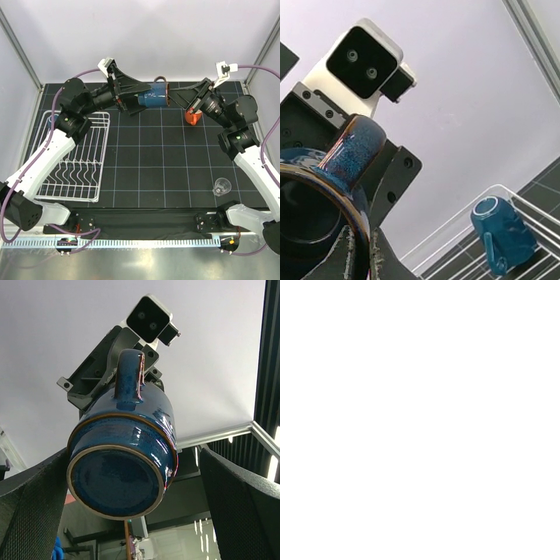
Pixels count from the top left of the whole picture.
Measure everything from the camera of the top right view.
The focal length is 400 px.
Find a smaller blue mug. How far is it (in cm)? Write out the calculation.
Pixel: (503, 235)
Opposite edges: (481, 199), (519, 265)
Span in pixels = √((519 − 481)² + (265 − 199)²) = 76 px
True span ≈ 13.0 cm
Depth = focal length × true span / span in pixels = 400 × 13.0 / 76 = 68.4 cm
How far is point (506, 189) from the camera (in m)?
0.911
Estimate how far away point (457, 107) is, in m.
0.859
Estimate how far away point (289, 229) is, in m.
0.184
